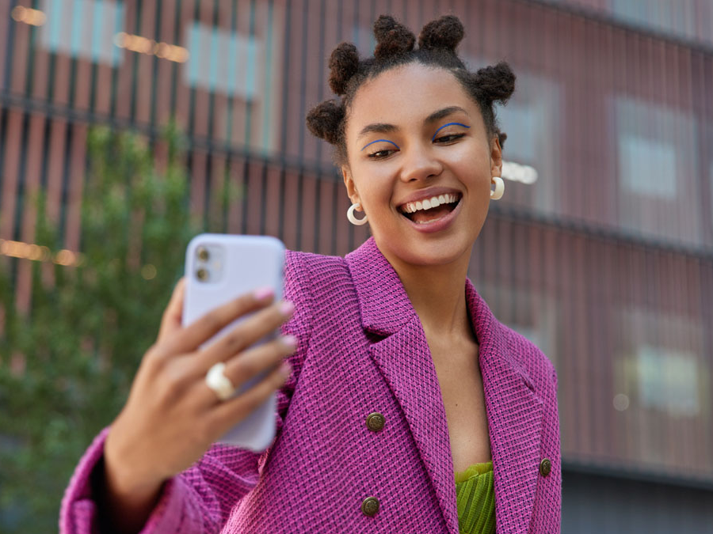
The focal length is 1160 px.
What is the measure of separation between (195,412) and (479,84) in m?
1.38

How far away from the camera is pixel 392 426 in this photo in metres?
2.09

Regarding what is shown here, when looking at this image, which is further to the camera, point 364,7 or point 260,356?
point 364,7

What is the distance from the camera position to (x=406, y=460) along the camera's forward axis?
6.83 feet

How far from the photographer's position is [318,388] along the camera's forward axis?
2038 millimetres

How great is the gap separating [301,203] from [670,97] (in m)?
7.88

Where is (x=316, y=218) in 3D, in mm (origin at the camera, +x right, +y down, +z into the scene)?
(-611, -737, 17625)

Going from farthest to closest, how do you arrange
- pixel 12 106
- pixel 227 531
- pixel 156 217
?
1. pixel 12 106
2. pixel 156 217
3. pixel 227 531

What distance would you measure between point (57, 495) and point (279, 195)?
7.69 meters

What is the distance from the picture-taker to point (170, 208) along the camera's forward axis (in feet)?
37.5

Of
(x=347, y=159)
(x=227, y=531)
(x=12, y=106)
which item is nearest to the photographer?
(x=227, y=531)

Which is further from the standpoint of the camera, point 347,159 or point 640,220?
point 640,220

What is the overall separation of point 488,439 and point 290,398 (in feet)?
1.72

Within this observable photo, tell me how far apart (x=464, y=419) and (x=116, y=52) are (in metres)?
14.9

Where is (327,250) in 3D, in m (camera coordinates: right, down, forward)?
(-0.44, -0.25, 17.44)

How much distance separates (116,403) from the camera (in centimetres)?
1074

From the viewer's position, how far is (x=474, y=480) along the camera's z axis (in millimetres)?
2238

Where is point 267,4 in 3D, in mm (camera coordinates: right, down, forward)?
(-1378, -4066, 17868)

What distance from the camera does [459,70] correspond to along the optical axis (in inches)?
98.5

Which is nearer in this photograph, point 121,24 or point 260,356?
point 260,356

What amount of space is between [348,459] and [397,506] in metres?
0.12

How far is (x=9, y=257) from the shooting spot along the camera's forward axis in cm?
1435

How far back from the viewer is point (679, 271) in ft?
67.4
